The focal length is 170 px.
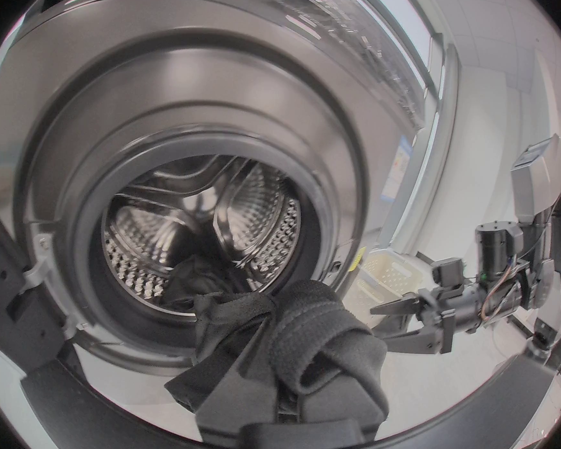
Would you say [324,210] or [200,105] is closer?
[200,105]

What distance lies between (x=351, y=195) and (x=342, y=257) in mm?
119

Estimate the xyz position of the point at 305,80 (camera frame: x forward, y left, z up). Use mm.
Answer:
(117, -21, 125)

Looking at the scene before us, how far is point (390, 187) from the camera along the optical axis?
25.4cm

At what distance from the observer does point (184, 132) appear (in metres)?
0.10

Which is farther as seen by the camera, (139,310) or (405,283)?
(405,283)

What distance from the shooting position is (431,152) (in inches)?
52.57

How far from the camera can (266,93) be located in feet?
0.37

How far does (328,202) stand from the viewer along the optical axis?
20.1 centimetres

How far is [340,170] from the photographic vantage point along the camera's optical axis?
0.617ft

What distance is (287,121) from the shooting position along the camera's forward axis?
0.14 meters

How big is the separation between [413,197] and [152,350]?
88.79 inches

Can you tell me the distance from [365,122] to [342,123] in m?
0.04

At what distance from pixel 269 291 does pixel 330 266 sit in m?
0.14

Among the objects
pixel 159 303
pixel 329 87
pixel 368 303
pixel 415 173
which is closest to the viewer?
pixel 329 87

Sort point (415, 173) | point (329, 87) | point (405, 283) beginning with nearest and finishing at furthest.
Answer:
point (329, 87) → point (405, 283) → point (415, 173)

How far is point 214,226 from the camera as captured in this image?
1.436 feet

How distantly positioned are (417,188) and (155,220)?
223.9 centimetres

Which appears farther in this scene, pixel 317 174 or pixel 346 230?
pixel 346 230

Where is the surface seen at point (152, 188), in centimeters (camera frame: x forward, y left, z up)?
(33.0, 29.8, 8.5)

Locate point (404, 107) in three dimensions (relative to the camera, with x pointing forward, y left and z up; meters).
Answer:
(0.177, -0.180, 0.172)

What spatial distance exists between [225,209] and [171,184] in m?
0.15

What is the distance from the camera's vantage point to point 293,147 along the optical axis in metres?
0.15
